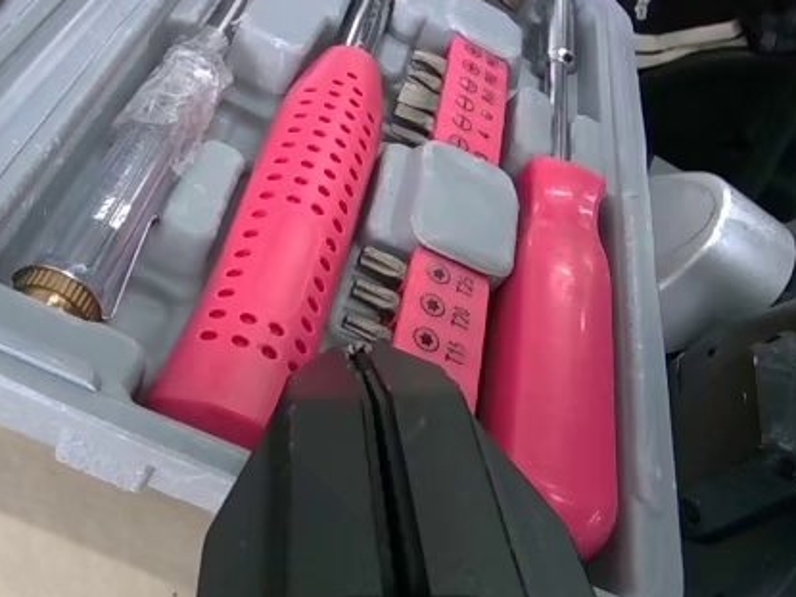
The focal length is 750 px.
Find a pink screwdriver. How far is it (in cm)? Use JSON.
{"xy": [256, 325], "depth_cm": 10.7}
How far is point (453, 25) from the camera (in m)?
0.17
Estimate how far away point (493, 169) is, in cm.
14.7
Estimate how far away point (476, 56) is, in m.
0.17
